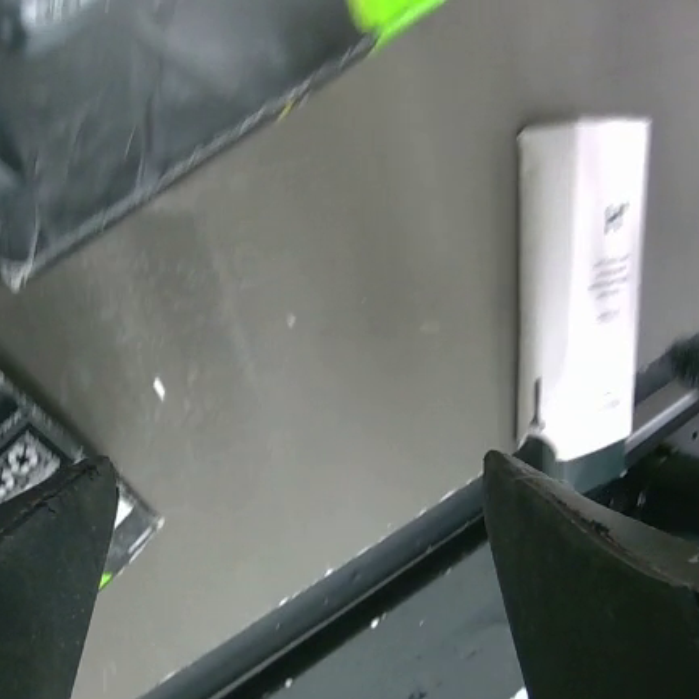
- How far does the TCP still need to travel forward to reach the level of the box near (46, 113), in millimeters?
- Roughly 70 mm
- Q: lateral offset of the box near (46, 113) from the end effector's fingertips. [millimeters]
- Left by 63 mm
